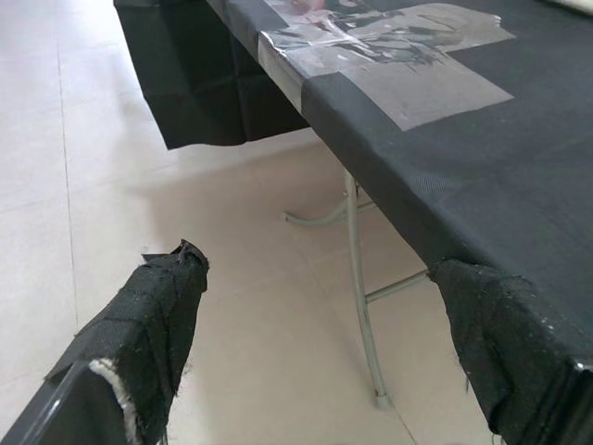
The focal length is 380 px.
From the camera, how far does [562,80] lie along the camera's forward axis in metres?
0.219

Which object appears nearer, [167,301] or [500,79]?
[167,301]

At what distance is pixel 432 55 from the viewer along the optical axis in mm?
245

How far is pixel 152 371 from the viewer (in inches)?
2.70

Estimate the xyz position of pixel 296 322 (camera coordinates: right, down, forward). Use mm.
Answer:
(-8, 214, 857)

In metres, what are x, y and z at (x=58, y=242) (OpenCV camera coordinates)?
(-0.657, 0.038, 1.017)

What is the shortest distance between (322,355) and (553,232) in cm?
73.7

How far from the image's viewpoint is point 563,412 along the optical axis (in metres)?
0.060

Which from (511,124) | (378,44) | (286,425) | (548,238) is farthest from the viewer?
(286,425)

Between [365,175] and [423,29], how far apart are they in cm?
14.7

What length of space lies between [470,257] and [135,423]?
10.9 centimetres

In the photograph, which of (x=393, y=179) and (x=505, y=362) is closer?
(x=505, y=362)

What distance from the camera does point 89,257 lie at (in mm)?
981

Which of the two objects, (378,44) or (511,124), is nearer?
(511,124)

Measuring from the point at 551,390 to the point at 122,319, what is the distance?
0.238 ft

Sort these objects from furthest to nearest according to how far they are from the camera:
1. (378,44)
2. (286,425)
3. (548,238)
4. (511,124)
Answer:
(286,425) > (378,44) > (511,124) > (548,238)

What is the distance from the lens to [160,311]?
7.2 centimetres

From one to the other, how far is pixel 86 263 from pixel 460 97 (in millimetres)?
1011

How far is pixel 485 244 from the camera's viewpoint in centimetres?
12.8

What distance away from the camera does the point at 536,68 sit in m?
0.228

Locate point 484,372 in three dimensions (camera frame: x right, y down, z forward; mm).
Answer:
(38, 30, 77)

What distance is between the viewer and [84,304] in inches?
34.94

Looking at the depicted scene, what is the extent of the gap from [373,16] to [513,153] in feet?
0.620
